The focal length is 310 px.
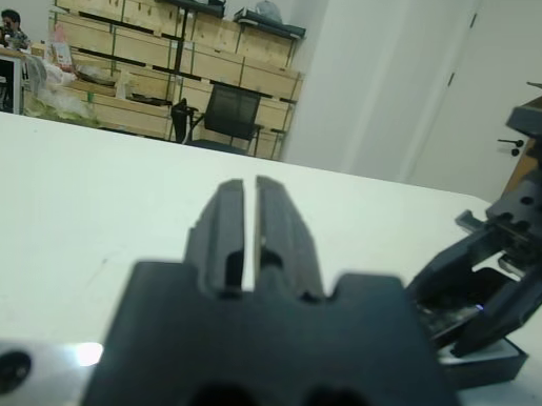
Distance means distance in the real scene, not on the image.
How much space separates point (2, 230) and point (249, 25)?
2.954 meters

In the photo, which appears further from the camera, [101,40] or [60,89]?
[101,40]

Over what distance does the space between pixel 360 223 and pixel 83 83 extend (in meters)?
2.549

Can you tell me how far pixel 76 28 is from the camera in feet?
8.089

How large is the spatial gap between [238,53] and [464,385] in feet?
9.762

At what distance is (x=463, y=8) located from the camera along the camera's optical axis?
8.822ft

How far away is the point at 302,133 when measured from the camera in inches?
110.10

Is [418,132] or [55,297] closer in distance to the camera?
[55,297]

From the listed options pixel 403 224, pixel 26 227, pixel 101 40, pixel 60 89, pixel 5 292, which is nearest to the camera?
pixel 5 292

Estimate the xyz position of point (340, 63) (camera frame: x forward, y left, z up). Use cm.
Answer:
(267.0, -57.4, 116.3)

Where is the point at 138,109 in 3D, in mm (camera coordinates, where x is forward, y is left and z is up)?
(2381, 1040, 732)

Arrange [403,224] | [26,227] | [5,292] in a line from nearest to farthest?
[5,292]
[26,227]
[403,224]

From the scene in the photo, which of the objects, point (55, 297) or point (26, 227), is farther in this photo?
point (26, 227)

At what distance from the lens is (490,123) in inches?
90.66

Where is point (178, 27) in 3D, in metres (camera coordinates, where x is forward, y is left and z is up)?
(2.618, 0.788, 1.491)

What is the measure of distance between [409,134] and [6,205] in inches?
123.40

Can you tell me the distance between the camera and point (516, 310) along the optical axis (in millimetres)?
192

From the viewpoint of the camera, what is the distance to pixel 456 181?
2.472 m

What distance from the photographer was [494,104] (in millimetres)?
2308

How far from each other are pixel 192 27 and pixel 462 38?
228.7 centimetres

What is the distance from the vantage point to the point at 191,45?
8.609 feet

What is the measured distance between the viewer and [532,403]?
0.194 m

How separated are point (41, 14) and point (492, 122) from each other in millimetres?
3832
